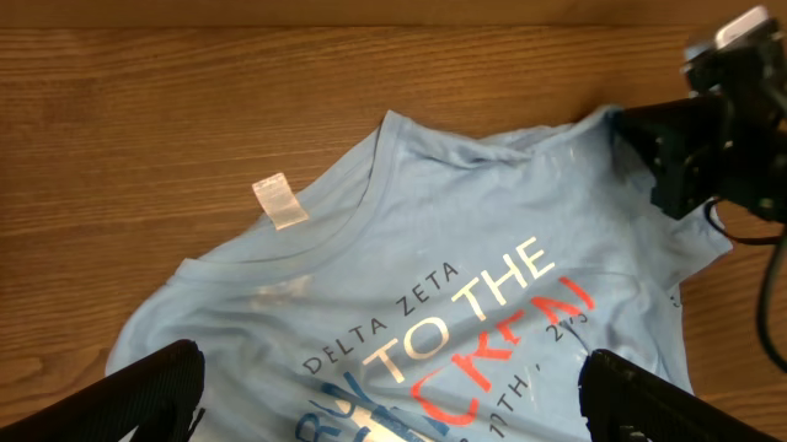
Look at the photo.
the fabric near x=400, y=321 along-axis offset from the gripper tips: 18.1 centimetres
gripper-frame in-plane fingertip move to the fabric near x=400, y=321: right: 0.5 centimetres, down: 13.9 centimetres
